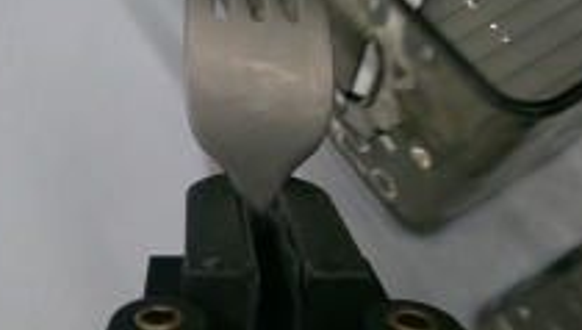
Of the two, pixel (364, 56) and the metal fork at (259, 73), the one nearest the camera is the metal fork at (259, 73).
From the lens, pixel (236, 62) is about ten centimetres away.
Depth-wise, pixel (536, 1) exceeds pixel (447, 48) by eleven centimetres.
From where the picture was taken, pixel (342, 131) is about nineteen centimetres away.
Pixel (184, 151) has a depth from the camera of twenty centimetres.
Taking depth into account, pixel (536, 1) and the metal fork at (259, 73) are seventeen centimetres apart.
